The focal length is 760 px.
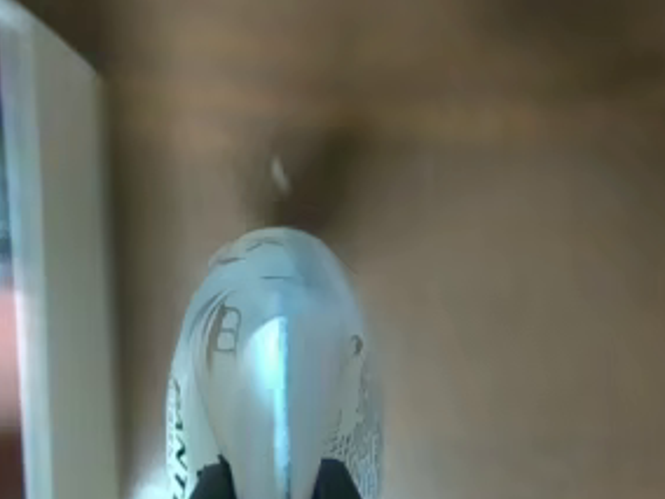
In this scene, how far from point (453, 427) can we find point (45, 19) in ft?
0.792

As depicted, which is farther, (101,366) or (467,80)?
(467,80)

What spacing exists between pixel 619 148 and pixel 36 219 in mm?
227

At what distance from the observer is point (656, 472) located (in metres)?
0.314

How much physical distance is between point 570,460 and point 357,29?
0.196 m

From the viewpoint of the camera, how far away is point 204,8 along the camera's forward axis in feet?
1.037

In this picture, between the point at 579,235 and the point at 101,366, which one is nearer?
the point at 101,366

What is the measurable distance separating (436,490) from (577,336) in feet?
0.277

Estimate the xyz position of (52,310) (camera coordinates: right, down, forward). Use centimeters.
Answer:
(-9.1, 2.0, 24.2)

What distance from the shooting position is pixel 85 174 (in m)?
0.288

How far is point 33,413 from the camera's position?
0.222 meters

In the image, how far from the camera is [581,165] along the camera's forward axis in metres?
0.316

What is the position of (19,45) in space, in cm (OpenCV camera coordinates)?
(-9.7, -6.3, 22.7)

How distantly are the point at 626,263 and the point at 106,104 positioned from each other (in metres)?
0.224

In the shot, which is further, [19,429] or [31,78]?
[19,429]

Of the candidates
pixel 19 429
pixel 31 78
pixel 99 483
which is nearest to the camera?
pixel 31 78

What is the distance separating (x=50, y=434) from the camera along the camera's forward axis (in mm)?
229

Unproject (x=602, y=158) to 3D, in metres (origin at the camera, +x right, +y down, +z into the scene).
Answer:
(0.109, -0.037, 0.317)

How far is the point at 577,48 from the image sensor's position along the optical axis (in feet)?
1.042

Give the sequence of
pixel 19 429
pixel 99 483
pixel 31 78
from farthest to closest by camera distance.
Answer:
pixel 19 429 > pixel 99 483 > pixel 31 78

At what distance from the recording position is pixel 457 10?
317 millimetres

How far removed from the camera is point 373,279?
0.314 meters

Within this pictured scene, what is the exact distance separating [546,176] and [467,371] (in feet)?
0.280
